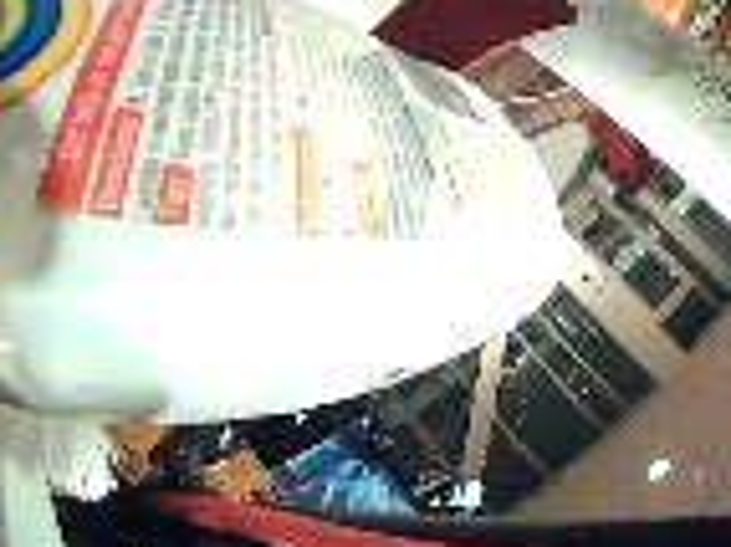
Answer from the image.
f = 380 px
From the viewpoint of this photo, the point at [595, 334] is 4.551 m away.
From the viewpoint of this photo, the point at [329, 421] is 1.362 m away.
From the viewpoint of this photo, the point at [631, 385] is 4.245 m away.
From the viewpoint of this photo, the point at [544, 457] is 4.989 m away.
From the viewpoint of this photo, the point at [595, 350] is 4.540 m away.
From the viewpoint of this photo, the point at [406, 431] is 5.227 m away.
